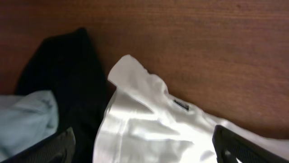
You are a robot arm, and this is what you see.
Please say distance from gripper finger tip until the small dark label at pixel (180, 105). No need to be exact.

3 inches.

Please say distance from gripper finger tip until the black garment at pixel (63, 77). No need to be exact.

5 inches.

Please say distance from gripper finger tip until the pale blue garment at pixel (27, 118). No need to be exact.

5 inches.

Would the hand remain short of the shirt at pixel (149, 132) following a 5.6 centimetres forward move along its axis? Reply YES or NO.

NO.

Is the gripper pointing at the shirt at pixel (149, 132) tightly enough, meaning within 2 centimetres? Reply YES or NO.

NO.

